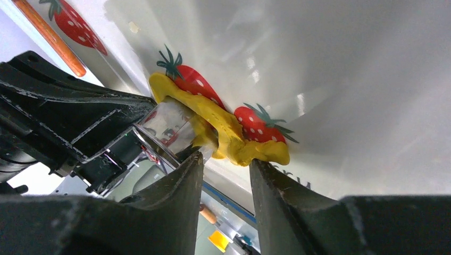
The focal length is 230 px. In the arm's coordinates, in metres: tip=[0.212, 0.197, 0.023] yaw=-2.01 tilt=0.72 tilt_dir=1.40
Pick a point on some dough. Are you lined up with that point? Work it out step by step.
Dough: at (223, 130)
Spot straight below the gripper: (236, 143)
Error right in the picture ≈ -0.005 m
Error up in the picture ≈ 0.023 m
Picture right, in the arm's axes = (cos(yaw), sin(yaw)) = (cos(-2.01), sin(-2.01)) = (-0.425, -0.905)
Picture up, in the arm's axes = (-sin(yaw), cos(yaw)) = (0.905, -0.425)
Move = error right * picture right + error up * picture up = -0.005 * (-0.425, -0.905) + 0.023 * (0.905, -0.425) = (0.023, -0.005) m
Target = tip + move = (0.212, 0.197) + (0.023, -0.005) = (0.235, 0.192) m
Distance to move = sqrt(0.023^2 + (-0.005)^2) = 0.024 m
Lined up (within 0.02 m)? 0.024 >= 0.02, so no
